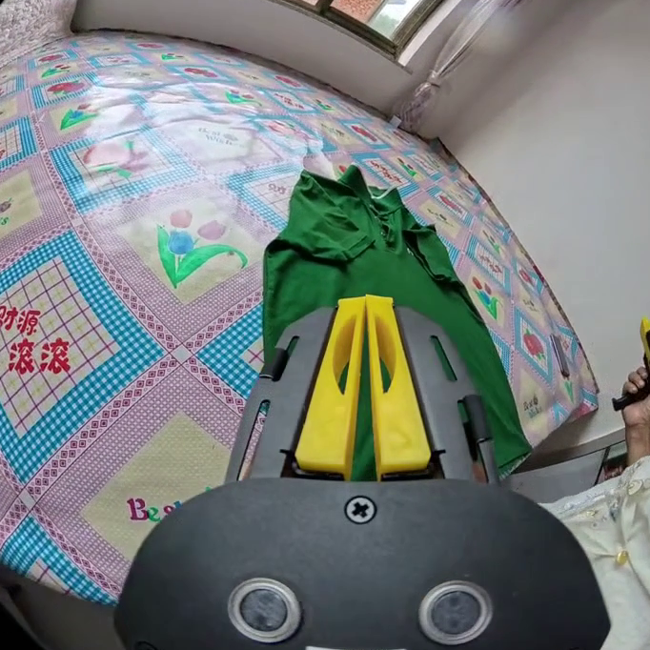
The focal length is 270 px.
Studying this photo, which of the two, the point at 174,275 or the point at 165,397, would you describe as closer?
the point at 165,397

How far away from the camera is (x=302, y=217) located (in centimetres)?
48.6

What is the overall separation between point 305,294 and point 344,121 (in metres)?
1.07

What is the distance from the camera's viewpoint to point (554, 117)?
0.87 m

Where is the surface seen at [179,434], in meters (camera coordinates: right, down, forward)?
(-0.154, 0.114, 0.250)

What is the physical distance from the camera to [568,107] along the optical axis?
765 millimetres

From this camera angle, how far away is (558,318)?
3.269 ft

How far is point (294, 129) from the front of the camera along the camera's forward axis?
0.72 meters

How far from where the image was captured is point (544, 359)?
0.72 meters

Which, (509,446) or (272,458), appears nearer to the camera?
(272,458)

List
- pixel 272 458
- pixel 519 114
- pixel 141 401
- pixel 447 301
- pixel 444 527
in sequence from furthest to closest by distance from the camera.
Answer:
1. pixel 519 114
2. pixel 447 301
3. pixel 141 401
4. pixel 272 458
5. pixel 444 527

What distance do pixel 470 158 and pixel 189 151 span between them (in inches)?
73.04

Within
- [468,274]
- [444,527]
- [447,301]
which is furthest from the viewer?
[468,274]

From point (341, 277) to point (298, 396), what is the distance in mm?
391

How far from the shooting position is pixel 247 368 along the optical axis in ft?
1.04

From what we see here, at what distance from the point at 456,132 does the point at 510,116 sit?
0.48 m

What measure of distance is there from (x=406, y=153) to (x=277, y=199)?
105.2cm

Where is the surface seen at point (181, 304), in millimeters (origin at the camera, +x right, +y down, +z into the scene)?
(-182, -23, 316)

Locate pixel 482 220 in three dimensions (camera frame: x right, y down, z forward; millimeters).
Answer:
(829, -555, 1187)

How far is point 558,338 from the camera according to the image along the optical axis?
87.3 centimetres

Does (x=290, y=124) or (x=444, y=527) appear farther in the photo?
(x=290, y=124)

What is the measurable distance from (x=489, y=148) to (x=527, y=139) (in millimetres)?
295

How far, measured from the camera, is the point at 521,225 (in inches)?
48.14
